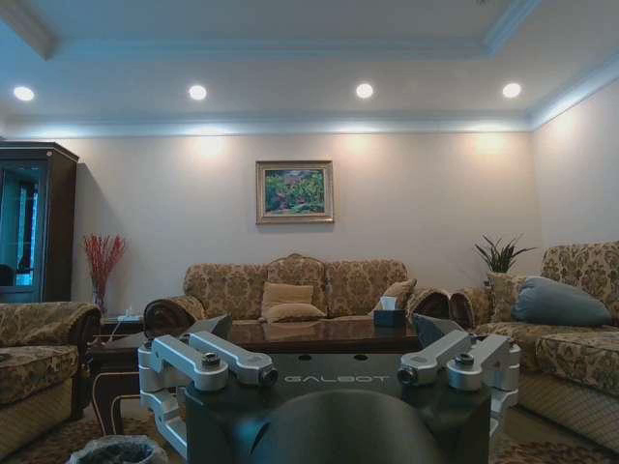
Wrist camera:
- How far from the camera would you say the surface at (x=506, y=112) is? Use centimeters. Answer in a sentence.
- Along the camera's viewing axis, the surface at (x=506, y=112) is 417.1 cm out.
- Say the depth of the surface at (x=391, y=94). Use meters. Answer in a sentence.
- The camera is separated from the surface at (x=391, y=94) by 3.745 m.
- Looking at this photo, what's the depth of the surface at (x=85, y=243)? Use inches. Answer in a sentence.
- The range from the camera to the surface at (x=85, y=243) is 138.5 in.
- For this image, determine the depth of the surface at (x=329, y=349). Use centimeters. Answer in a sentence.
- From the viewpoint of this photo, the surface at (x=329, y=349) is 160.1 cm away.
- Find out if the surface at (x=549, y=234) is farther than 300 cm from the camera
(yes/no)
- Yes
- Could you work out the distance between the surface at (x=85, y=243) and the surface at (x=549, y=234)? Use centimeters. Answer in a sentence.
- The direct distance between the surface at (x=85, y=243) and the surface at (x=549, y=234) works out to 459.9 cm.
